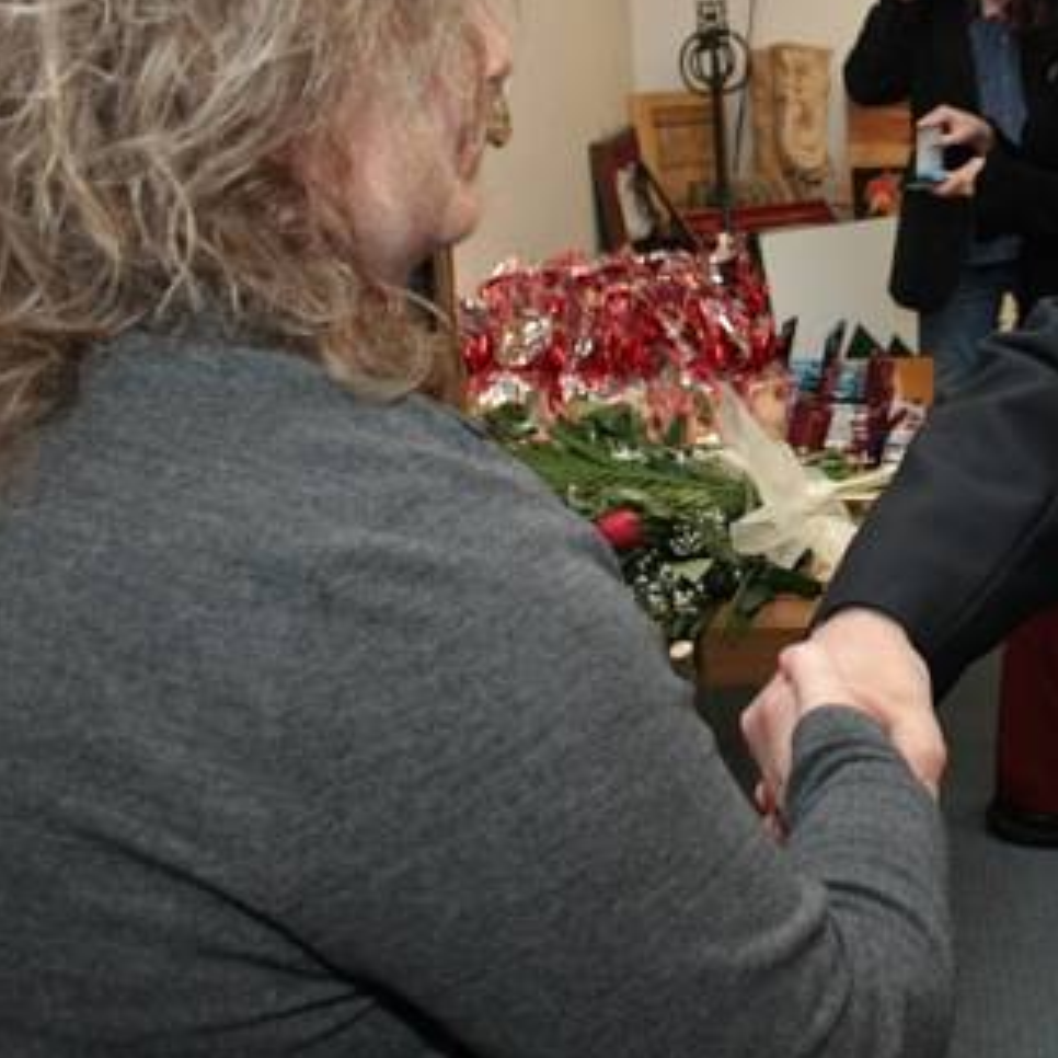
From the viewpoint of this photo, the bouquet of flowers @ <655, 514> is 2.08 m away.
